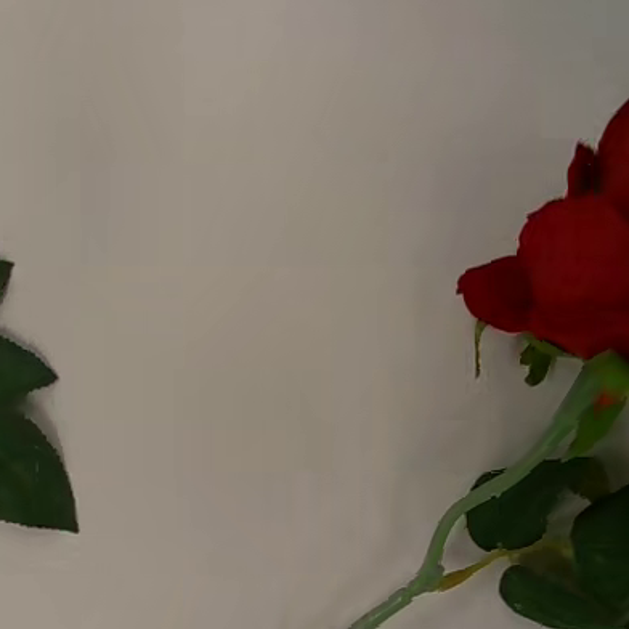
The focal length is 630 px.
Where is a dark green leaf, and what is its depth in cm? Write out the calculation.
Position in the image: (2, 462)
Endpoints: (0, 519), (13, 411)
Apparent size = sqrt((13 - 0)^2 + (519 - 411)^2) = 109 px
Physical size ≈ 4.5 cm
Distance = focal length * physical size / apparent size = 630 * 4.5 / 109 = 26.0 cm
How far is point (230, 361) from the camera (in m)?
0.238
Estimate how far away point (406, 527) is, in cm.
22.0
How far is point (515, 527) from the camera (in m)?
0.196
